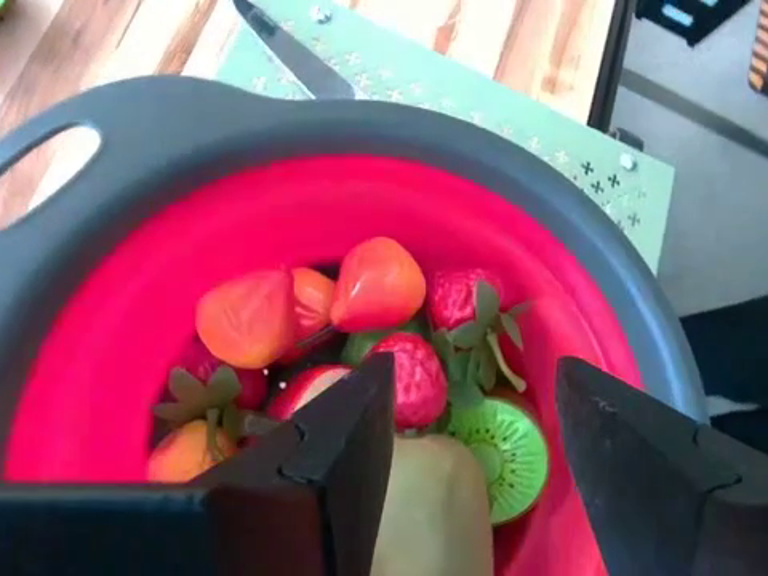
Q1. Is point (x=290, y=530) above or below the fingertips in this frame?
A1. below

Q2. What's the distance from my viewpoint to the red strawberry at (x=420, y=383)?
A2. 16.5 centimetres

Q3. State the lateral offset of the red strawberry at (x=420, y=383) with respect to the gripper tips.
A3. 1.2 centimetres to the left

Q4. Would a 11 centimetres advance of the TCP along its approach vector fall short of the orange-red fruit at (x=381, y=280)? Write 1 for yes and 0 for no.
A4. 0

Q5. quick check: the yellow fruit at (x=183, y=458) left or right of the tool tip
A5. left

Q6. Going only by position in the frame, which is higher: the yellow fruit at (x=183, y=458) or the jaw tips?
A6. the jaw tips

